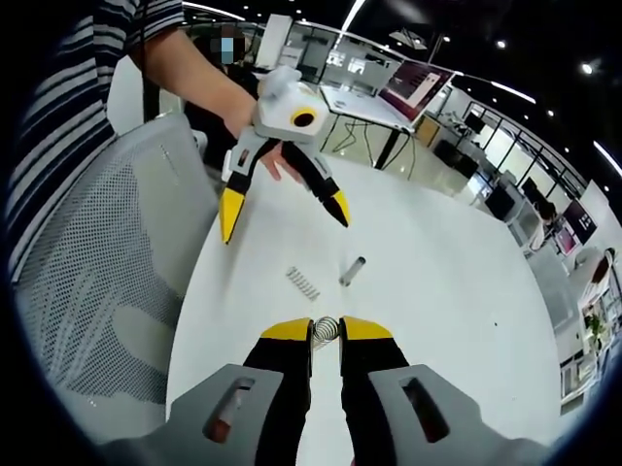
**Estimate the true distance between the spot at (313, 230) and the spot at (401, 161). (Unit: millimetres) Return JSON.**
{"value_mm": 3224}

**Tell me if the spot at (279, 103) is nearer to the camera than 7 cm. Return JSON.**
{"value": false}

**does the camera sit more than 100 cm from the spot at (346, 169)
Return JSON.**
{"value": false}

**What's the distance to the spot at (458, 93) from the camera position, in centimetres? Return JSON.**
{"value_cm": 362.4}

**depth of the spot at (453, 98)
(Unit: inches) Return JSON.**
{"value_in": 148.4}

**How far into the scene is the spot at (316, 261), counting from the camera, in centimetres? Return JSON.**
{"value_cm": 30.2}

